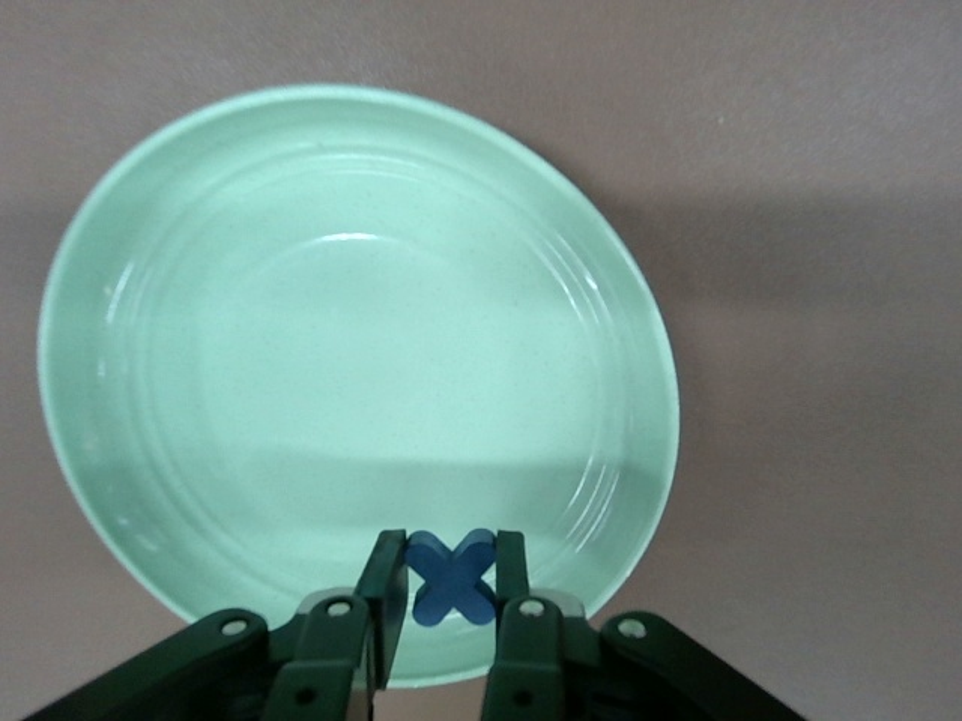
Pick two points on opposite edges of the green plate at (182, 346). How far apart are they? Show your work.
Actual span ≈ 19.1 cm
Opposite edges: (37, 364), (667, 343)
Span in the image = √((667 − 37)² + (364 − 343)²) = 630 px
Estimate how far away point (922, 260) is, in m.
0.179
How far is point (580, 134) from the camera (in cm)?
17.4
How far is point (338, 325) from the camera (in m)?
0.193
